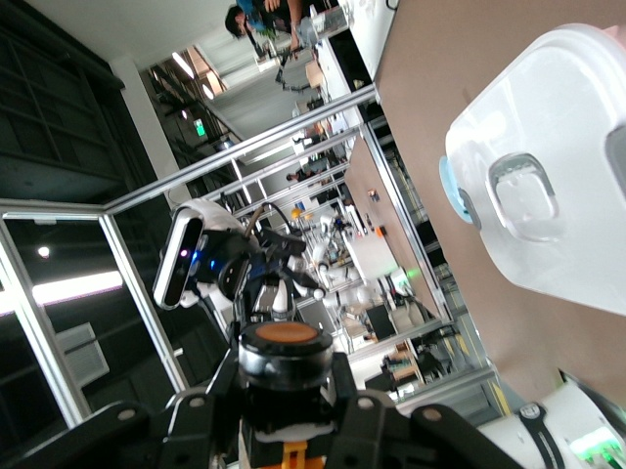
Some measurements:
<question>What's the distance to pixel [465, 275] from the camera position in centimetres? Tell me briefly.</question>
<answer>The depth is 127.7 cm.</answer>
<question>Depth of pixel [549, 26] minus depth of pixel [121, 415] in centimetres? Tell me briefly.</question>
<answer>35.6 cm behind.</answer>
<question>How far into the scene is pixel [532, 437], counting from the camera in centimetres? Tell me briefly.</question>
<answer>74.6 cm.</answer>
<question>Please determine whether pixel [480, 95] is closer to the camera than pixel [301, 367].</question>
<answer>no</answer>
